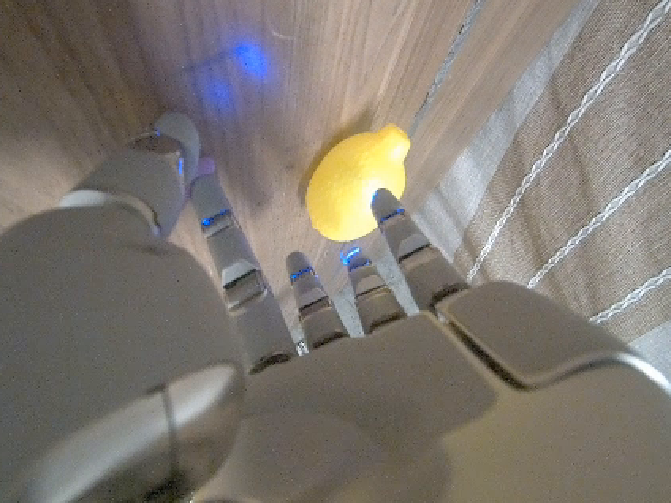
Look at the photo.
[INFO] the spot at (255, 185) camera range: 0.164 m
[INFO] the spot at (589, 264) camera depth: 0.555 m
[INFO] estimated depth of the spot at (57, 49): 0.073 m
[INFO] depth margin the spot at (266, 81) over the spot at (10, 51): 0.053 m
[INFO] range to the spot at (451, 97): 0.248 m
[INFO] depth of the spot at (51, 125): 0.083 m
